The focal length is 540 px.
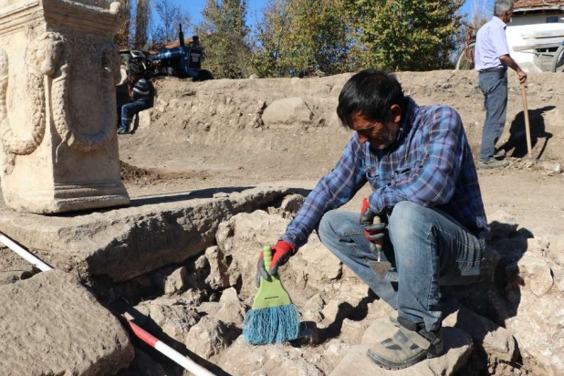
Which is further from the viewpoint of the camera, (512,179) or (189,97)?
(189,97)

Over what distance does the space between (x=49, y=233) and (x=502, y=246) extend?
8.27 feet

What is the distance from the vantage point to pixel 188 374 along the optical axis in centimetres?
244

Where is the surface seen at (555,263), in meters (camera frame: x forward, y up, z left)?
(2.90, -0.39, -1.44)

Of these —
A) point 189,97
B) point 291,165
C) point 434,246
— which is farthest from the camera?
point 189,97

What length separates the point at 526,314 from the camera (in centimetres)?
278

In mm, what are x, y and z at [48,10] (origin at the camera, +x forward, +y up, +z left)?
(3122, 1065, 1399)

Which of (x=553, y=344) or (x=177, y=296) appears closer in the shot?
(x=553, y=344)

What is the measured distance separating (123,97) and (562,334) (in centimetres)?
1023

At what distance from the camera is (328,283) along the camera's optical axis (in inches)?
126

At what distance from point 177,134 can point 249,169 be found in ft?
9.45

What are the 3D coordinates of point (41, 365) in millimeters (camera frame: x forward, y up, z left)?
(2016, -675, 915)

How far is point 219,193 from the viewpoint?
427 cm

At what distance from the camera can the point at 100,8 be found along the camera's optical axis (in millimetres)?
3439

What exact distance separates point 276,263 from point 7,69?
229cm

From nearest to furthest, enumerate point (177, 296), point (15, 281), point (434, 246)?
1. point (434, 246)
2. point (15, 281)
3. point (177, 296)

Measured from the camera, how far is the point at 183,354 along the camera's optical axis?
2564 millimetres

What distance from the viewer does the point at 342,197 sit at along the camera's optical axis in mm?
2613

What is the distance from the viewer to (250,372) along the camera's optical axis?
2.38 meters

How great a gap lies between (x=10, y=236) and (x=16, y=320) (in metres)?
1.06

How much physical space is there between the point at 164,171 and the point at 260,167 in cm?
139

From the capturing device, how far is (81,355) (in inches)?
83.9
